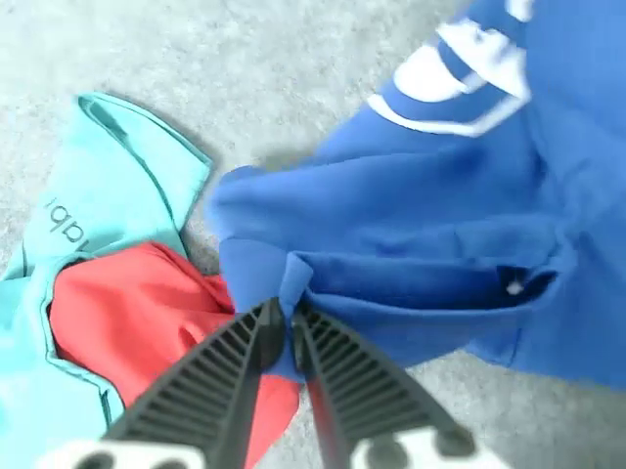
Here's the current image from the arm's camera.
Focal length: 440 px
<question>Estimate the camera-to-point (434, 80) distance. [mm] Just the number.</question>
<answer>223</answer>
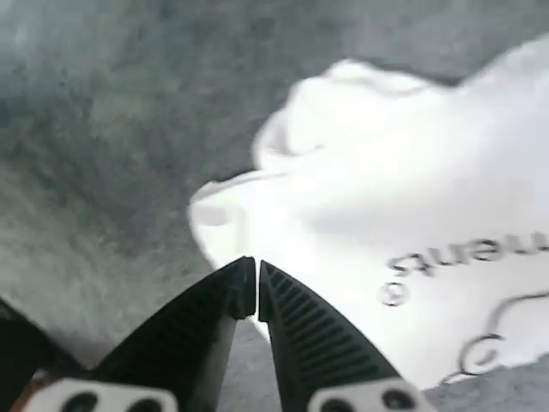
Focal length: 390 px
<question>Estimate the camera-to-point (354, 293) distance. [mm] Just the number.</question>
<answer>187</answer>
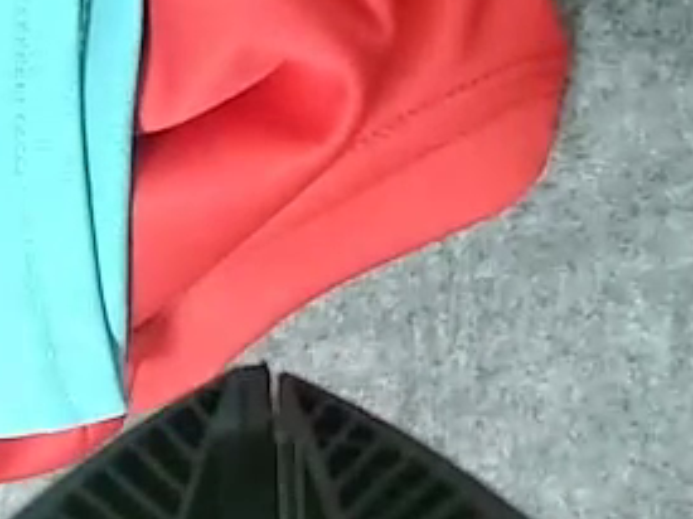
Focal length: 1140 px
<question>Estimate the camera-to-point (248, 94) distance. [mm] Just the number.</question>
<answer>187</answer>
